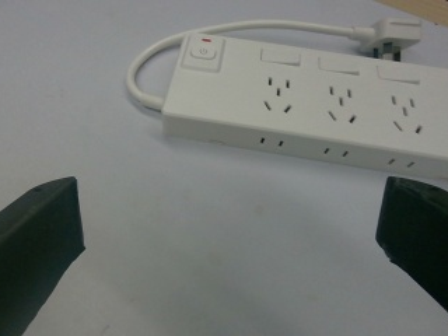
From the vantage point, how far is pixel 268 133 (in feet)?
0.670

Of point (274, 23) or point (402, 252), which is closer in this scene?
point (402, 252)

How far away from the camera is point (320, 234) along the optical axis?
0.637 feet

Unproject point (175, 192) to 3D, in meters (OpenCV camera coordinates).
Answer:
(-0.032, 0.016, 0.197)

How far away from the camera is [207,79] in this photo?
0.217 meters

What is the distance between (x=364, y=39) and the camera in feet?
0.861

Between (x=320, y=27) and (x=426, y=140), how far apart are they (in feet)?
0.392

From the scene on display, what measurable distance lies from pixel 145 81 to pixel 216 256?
0.489ft

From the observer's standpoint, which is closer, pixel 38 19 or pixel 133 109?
pixel 133 109

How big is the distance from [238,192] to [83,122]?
4.89 inches

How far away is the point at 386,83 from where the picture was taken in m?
0.231

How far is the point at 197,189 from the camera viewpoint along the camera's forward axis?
200 mm

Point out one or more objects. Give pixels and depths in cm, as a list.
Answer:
- plug [395,31]: 25.0 cm
- strip [325,105]: 21.6 cm

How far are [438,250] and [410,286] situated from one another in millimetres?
132

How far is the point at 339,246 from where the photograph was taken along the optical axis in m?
0.192

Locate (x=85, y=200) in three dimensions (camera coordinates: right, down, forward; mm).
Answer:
(-88, 21, 187)

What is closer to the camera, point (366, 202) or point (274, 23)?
point (366, 202)

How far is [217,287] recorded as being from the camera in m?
0.171
